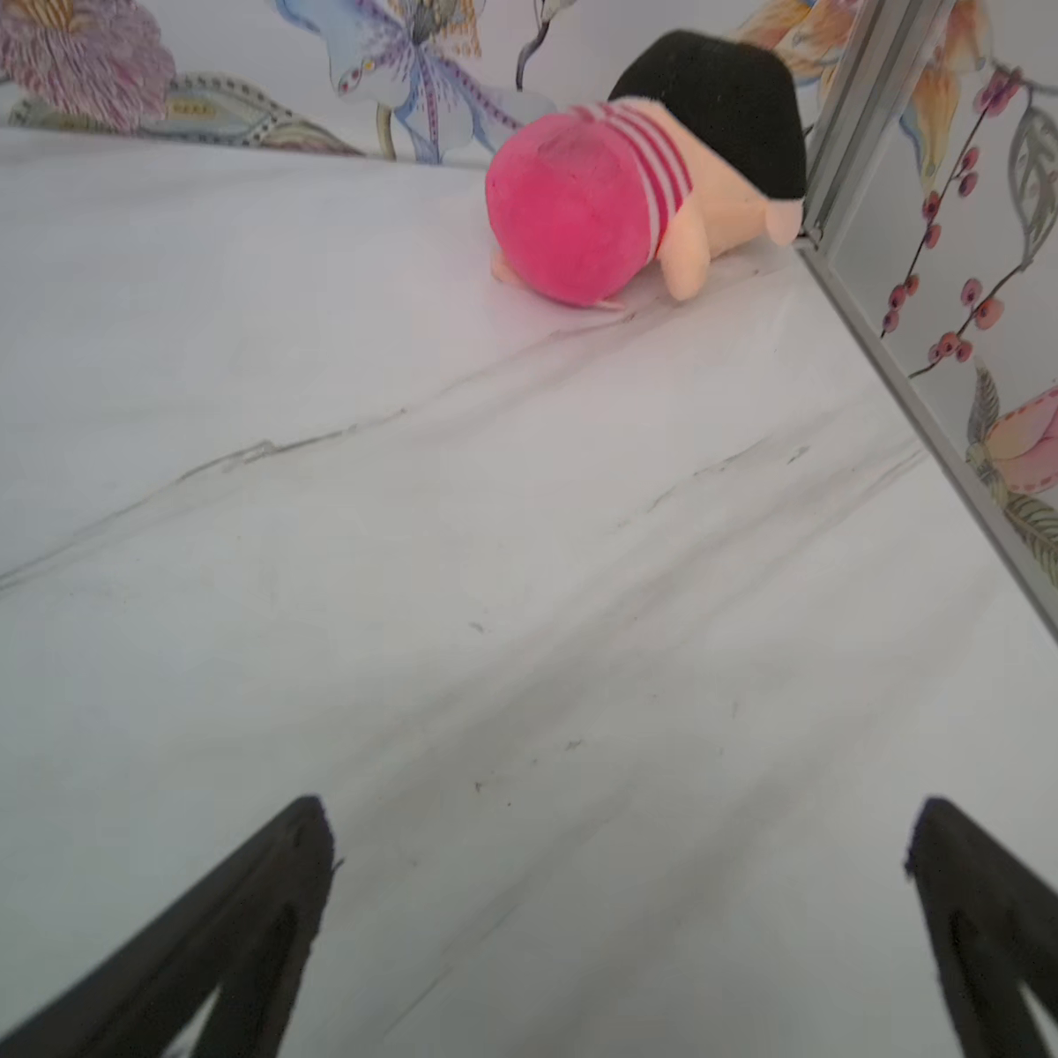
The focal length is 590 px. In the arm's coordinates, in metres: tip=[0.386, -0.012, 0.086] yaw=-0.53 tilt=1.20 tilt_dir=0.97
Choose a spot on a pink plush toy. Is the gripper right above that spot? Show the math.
Pink plush toy: pixel (664, 174)
Spot straight below the gripper: (558, 920)
Offset right in the image ≈ 0.027 m
Offset up in the image ≈ 0.260 m
Image right, in the arm's axes = (cos(yaw), sin(yaw)) = (cos(-0.53), sin(-0.53)) = (0.863, -0.506)
Image up, in the arm's axes = (-sin(yaw), cos(yaw)) = (0.506, 0.863)
Move = offset right * image right + offset up * image up = 0.027 * (0.863, -0.506) + 0.260 * (0.506, 0.863) = (0.155, 0.211) m
Goal = tip + move = (0.386, -0.012) + (0.155, 0.211) = (0.541, 0.199) m
Length of the move = sqrt(0.155^2 + 0.211^2) = 0.262 m
Lined up (within 0.02 m)? 0.262 >= 0.02, so no
